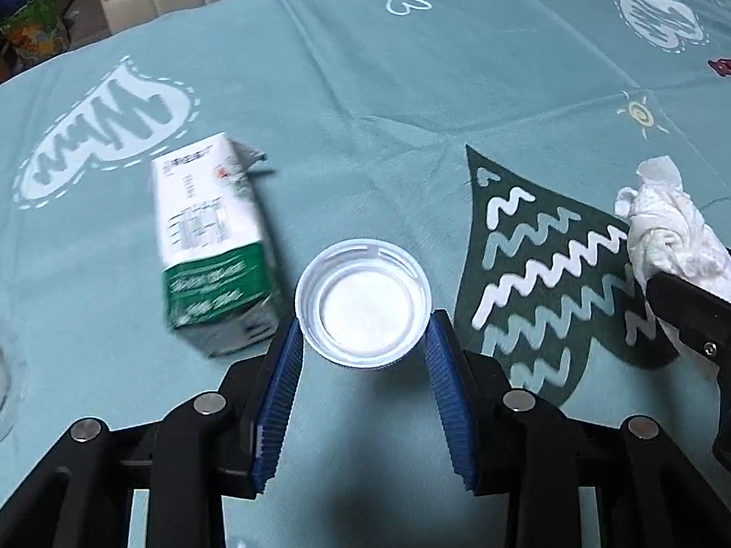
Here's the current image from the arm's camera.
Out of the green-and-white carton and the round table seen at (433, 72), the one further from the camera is the round table.
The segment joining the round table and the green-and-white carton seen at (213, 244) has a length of 20.6 cm.
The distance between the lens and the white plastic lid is 12.6 cm.
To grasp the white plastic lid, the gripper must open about 4.1 cm.
